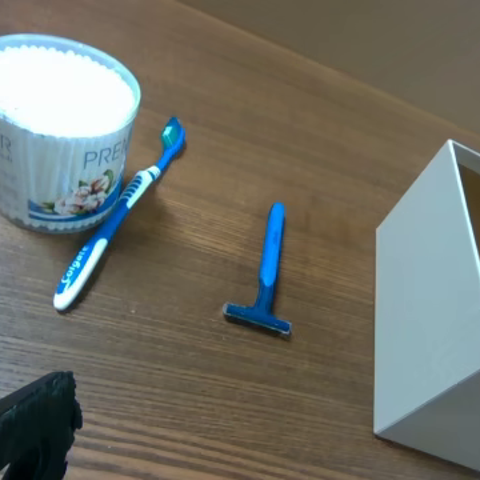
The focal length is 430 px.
**What's the lateral misalignment of the container near 44,167 relative to the jaws in mm? Digits only. Use signs: + is right.**
-122

**How far sideways must you move the gripper to be aligned with the blue toothbrush near 83,264 in mm? Digits only. Use signs: + is right.**
-113

**If the gripper moves 63 mm in the direction it points, is it still short of the container near 44,167, or not? (Y/N)**
Y

**how much further forward from the fingertips to the blue toothbrush near 83,264
Give it in mm. Digits only.**
140

